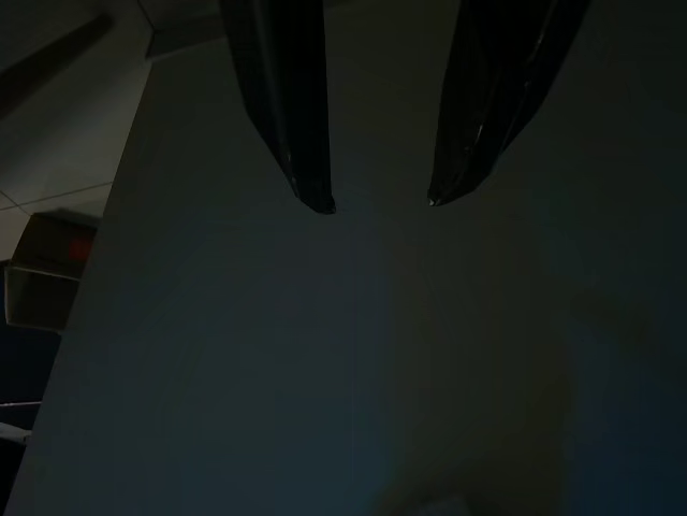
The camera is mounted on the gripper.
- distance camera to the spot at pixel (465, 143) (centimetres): 9
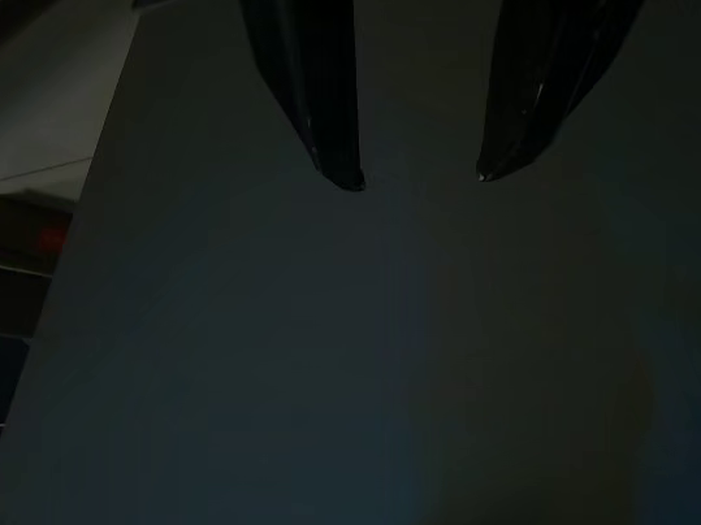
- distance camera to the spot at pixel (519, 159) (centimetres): 9
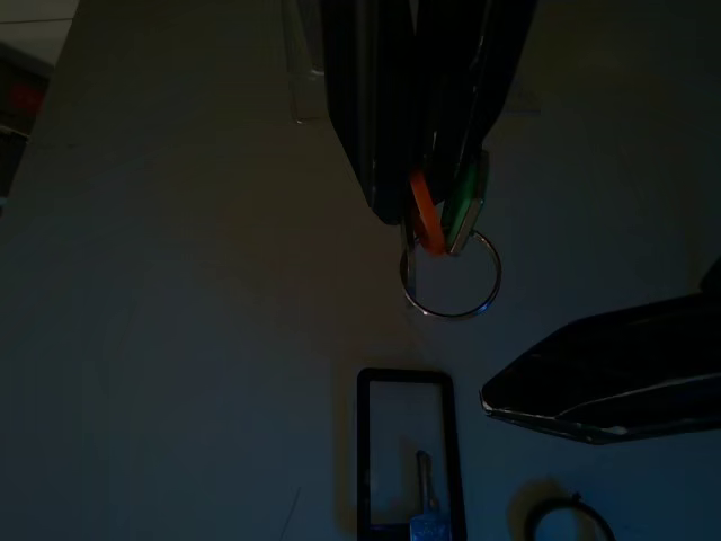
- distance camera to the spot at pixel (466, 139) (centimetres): 8
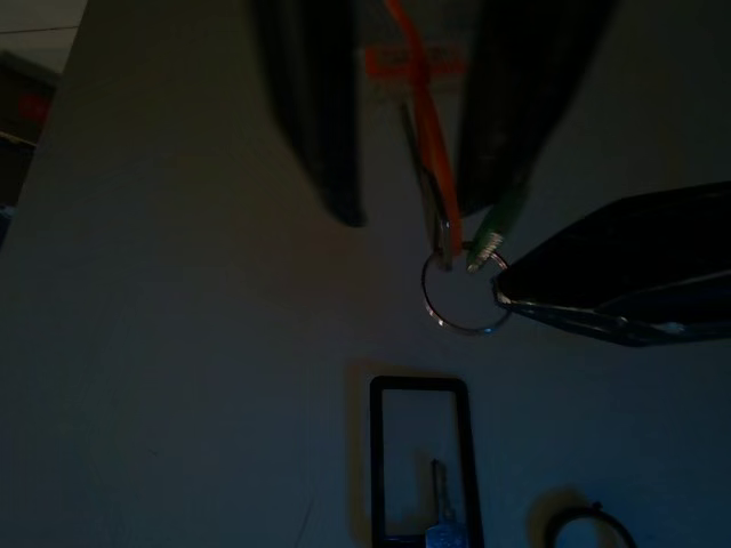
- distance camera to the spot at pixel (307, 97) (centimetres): 7
